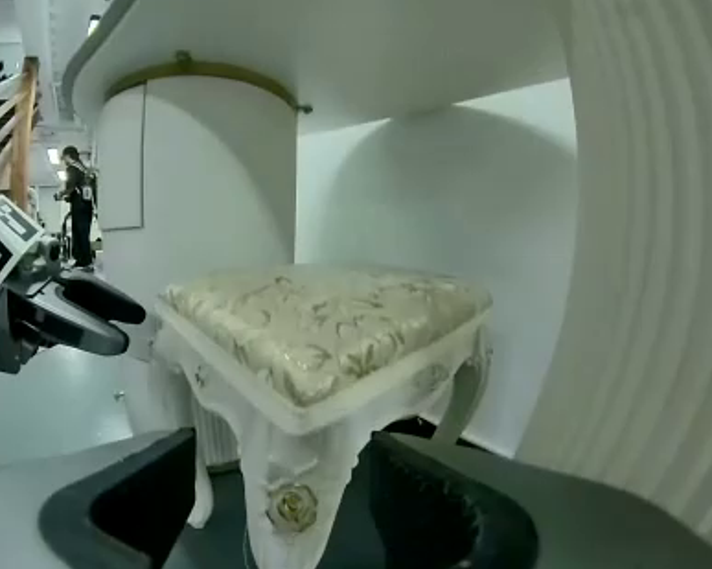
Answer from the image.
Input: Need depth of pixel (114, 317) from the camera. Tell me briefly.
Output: 229 mm, roughly.
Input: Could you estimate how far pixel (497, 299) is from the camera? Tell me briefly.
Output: About 497 mm.
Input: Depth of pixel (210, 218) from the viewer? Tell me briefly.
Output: Looks like 352 mm.
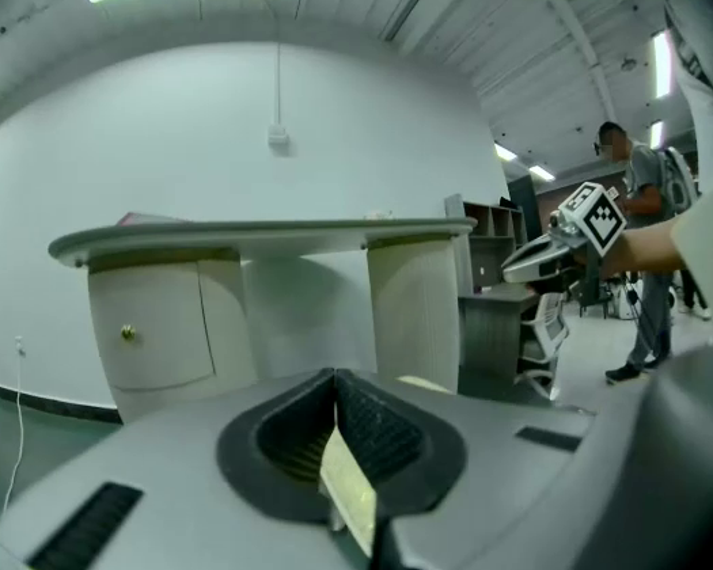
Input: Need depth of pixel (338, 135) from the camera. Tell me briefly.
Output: 913 mm, roughly.
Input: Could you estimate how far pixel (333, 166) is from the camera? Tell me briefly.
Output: About 907 mm.
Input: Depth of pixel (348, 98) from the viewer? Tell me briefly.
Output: Looks like 927 mm.
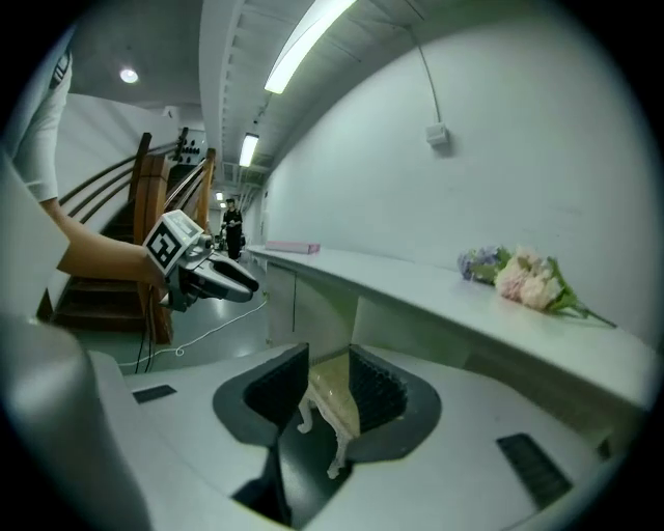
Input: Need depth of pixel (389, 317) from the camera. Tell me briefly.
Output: 736 mm, roughly.
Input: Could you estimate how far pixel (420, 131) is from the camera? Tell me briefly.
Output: About 544 mm.
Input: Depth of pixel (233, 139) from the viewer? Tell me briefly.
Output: Looks like 2087 mm.
